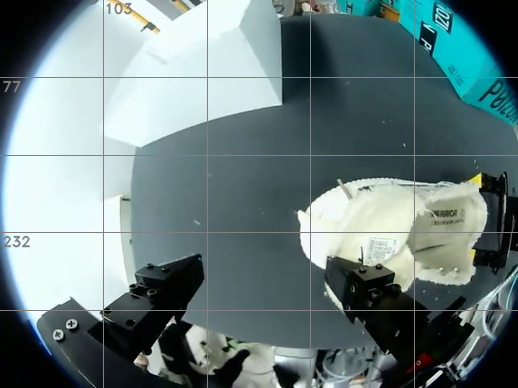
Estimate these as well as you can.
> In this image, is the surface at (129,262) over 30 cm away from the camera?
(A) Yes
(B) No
(A)
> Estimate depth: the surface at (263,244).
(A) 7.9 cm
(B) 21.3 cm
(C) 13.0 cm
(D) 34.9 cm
(B)
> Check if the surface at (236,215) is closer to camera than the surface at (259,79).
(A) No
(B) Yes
(A)
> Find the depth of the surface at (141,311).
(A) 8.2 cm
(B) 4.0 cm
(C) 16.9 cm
(B)
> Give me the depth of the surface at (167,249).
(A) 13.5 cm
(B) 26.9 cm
(B)
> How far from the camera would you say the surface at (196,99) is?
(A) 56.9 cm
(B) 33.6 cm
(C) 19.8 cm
(C)
